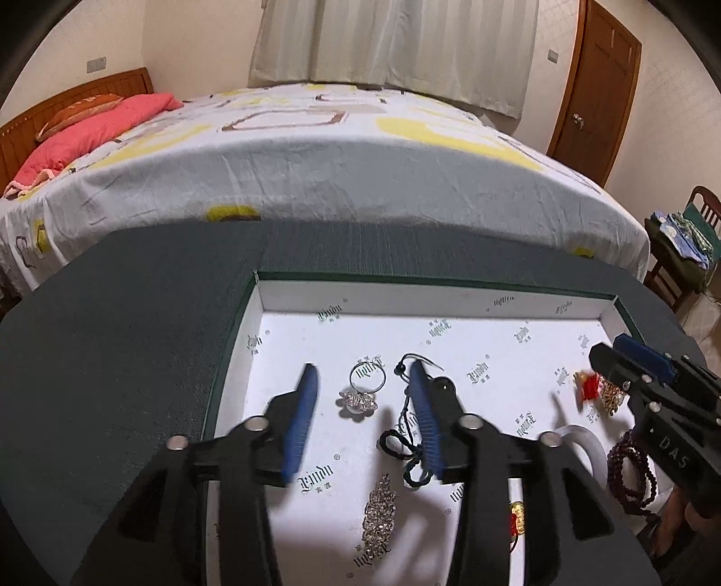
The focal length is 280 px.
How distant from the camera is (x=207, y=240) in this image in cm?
26.4

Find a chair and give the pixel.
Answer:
(668, 254)

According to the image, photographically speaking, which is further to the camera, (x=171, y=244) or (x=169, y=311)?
(x=171, y=244)

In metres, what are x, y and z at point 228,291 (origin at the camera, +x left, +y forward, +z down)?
(0.112, 0.208, -0.008)

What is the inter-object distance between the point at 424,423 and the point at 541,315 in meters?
0.18

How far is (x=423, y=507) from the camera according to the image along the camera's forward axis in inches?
4.23

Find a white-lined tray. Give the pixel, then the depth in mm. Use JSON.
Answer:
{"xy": [433, 297], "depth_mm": 183}

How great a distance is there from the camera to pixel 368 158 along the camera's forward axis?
0.979 feet

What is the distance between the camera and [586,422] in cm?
13.9

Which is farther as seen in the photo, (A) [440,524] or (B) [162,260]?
(B) [162,260]

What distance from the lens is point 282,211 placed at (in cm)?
31.8

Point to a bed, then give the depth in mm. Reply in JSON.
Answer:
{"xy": [316, 148], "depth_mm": 291}

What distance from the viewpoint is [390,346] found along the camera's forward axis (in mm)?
174

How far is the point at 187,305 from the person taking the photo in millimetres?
191

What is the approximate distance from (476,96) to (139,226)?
5.706ft

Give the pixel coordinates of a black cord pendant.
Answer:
(406,446)

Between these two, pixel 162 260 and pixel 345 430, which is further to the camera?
pixel 162 260

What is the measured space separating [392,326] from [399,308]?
0.01 meters

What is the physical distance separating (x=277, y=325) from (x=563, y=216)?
16.67 inches

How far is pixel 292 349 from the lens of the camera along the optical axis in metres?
0.17

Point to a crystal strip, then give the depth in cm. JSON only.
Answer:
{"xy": [381, 510], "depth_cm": 10.5}

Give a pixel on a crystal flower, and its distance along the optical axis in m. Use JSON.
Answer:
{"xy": [361, 397], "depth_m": 0.149}

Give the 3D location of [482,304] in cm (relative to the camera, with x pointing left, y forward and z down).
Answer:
(-8.7, 18.9, 0.2)
